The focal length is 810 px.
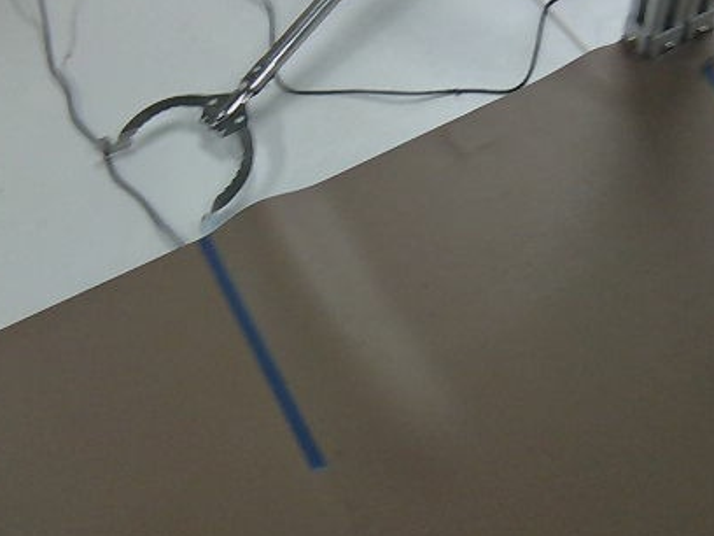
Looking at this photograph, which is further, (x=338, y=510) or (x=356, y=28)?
(x=356, y=28)

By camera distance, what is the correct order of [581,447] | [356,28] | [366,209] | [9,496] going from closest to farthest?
1. [581,447]
2. [9,496]
3. [366,209]
4. [356,28]

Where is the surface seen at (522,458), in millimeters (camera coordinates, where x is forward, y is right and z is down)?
(485, 99, 114)

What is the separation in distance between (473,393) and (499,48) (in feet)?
1.152

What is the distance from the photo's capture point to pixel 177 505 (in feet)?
1.638

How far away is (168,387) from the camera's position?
53.6 cm

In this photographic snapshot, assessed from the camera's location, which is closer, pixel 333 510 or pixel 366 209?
pixel 333 510

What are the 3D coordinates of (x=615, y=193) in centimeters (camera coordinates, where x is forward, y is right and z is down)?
(55.9, 18.0, -5.2)

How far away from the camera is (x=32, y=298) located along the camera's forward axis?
2.127 feet

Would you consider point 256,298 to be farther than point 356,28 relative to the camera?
No

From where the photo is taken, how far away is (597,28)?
0.704 m

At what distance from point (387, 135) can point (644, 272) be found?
256 mm

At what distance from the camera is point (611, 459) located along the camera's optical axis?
1.564 feet

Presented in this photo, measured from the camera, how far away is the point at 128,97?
779mm

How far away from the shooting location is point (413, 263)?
21.83 inches

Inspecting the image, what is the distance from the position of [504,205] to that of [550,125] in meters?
0.077

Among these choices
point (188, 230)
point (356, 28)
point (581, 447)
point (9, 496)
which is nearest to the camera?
point (581, 447)

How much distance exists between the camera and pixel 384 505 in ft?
1.583

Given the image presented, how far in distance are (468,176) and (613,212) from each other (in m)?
0.105

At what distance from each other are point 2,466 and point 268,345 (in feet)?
0.597

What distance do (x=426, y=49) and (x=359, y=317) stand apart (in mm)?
311

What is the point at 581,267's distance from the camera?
1.762ft

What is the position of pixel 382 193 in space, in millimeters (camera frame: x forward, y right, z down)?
(584, 18, -53)
